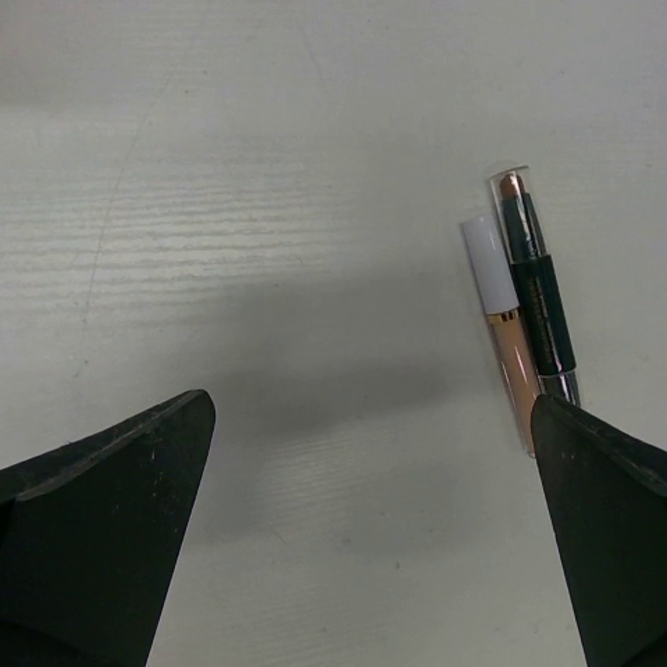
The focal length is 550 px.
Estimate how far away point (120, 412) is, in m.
0.194
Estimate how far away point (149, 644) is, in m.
0.115
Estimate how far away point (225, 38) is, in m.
0.191
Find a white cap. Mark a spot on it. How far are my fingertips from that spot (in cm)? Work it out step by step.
Where the fingertips would meet: pixel (371, 404), depth ≈ 14.9 cm
White cap: pixel (482, 232), depth ≈ 21.9 cm
Forward = object depth − fingertip depth = 21.9 − 14.9 = 7.0 cm
Right of the fingertips ≈ 4.2 cm
Down from the fingertips ≈ -6.1 cm
Straight-line distance = √(forward² + right² + down²) = √(7.0² + 4.2² + (-6.1)²) = 10.2 cm
